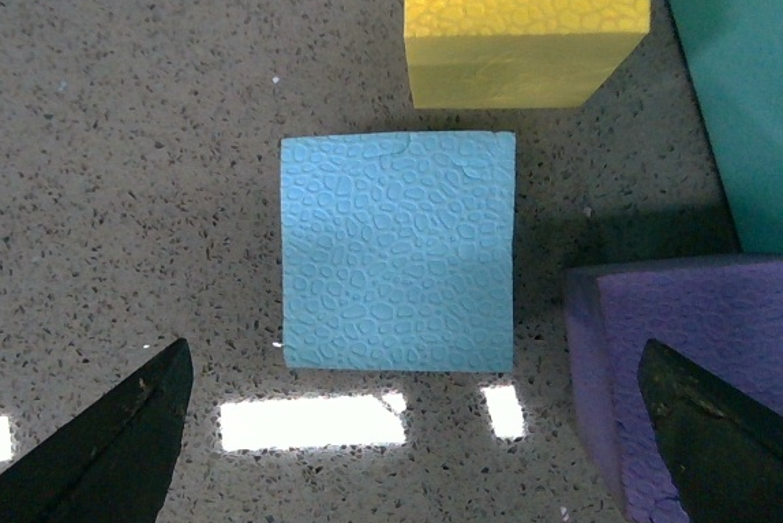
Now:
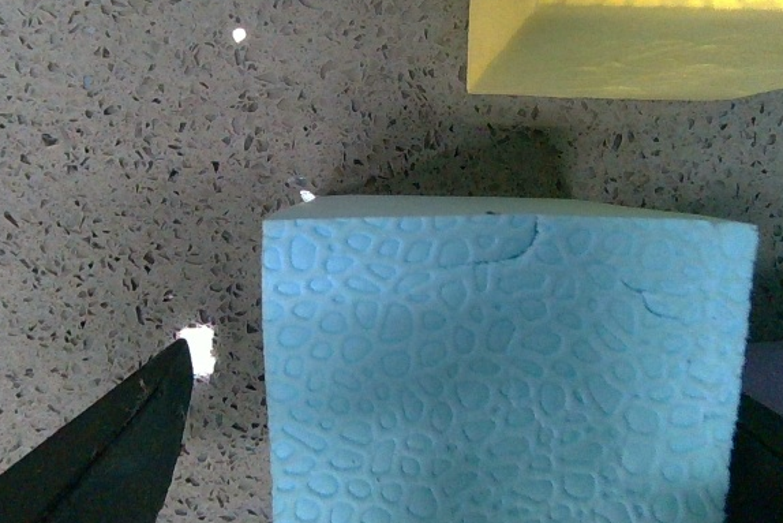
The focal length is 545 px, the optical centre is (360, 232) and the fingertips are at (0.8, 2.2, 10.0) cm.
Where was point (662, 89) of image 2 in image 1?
[526, 97]
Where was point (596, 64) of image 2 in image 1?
[468, 77]
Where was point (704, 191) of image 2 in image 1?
[570, 164]
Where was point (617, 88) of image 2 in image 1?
[500, 97]
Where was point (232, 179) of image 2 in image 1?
[269, 165]
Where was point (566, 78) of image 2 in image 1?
[461, 90]
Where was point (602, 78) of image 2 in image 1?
[482, 89]
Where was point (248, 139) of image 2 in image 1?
[280, 140]
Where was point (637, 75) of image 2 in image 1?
[500, 85]
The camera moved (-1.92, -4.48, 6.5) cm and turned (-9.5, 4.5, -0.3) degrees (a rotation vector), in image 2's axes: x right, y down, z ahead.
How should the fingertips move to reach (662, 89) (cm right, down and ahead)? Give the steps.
In image 1: (526, 97)
Lens distortion: small
Without the rotation = (526, 97) rotated by (9.5, -4.5, 0.3) degrees = (489, 1)
Disparity in x = 489 − 662 = -173 px
Pixels from centre = 489 − 360 = 129 px
Depth = (focal length × move right − pixels from centre × move ahead) ÷ disparity = (545 × (-1.92) − 129 × 6.5) ÷ (-173) = (-1046.4 − 838.5) ÷ (-173) = -1884.9 ÷ (-173) = 10.9 cm
Right of the camera = (x − centre x) × depth ÷ focal length = (662 − 360) × 10.9 ÷ 545 = 6.0 cm
Down from the camera = (y − centre y) × depth ÷ focal length = (89 − 232) × 10.9 ÷ 545 = -2.9 cm
Offset = (right, down, depth) − fingertips = (6.0, -2.9, 10.9) − (0.8, 2.2, 10.0) = (5.2, -5.1, 0.9) cm
Between the fingers? no
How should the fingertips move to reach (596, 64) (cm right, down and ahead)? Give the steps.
In image 1: (468, 77)
Lens distortion: small
Without the rotation = (468, 77) rotated by (9.5, -4.5, 0.3) degrees = (431, -23)
Disparity in x = 431 − 596 = -165 px
Pixels from centre = 431 − 360 = 71 px
Depth = (focal length × move right − pixels from centre × move ahead) ÷ disparity = (545 × (-1.92) − 71 × 6.5) ÷ (-165) = (-1046.4 − 461.5) ÷ (-165) = -1507.9 ÷ (-165) = 9.1 cm
Right of the camera = (x − centre x) × depth ÷ focal length = (596 − 360) × 9.1 ÷ 545 = 3.9 cm
Down from the camera = (y − centre y) × depth ÷ focal length = (64 − 232) × 9.1 ÷ 545 = -2.8 cm
Offset = (right, down, depth) − fingertips = (3.9, -2.8, 9.1) − (0.8, 2.2, 10.0) = (3.1, -5.0, -0.9) cm
Between the fingers? no
